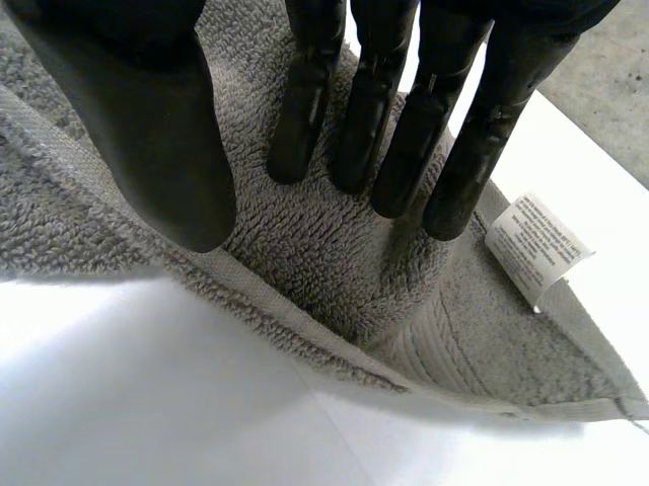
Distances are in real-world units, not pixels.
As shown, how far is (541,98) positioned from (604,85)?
0.073 metres

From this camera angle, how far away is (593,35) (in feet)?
1.570

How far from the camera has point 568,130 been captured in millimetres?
487

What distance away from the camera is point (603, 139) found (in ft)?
1.652

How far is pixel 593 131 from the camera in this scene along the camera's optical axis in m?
0.508

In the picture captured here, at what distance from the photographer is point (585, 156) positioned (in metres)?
0.474

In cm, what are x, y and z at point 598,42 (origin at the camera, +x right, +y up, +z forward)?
(33.6, 23.9, 47.8)

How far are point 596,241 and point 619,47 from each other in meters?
0.251

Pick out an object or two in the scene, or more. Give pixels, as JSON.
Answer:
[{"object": "label", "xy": [536, 246]}]

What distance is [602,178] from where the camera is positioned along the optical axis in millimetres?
463

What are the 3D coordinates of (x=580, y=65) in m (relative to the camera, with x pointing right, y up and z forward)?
(0.327, 0.220, 0.497)

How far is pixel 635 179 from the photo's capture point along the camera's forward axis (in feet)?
1.595

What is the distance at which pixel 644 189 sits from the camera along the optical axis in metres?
0.479
